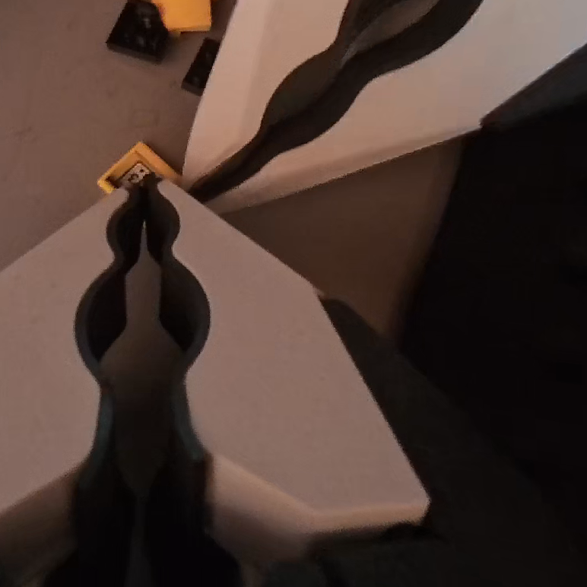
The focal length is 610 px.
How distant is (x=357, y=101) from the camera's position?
0.13 meters

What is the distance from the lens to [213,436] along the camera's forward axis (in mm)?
75

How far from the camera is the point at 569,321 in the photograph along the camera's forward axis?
14.9 cm

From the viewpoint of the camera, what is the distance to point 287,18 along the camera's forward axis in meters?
0.12

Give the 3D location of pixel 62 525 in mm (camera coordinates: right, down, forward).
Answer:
(-27, 26, 67)

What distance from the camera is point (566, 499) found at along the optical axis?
0.458 ft

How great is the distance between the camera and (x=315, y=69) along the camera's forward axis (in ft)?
0.41

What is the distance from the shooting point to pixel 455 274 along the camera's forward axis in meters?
0.15

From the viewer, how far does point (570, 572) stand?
0.07m

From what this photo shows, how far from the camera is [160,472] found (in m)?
0.14
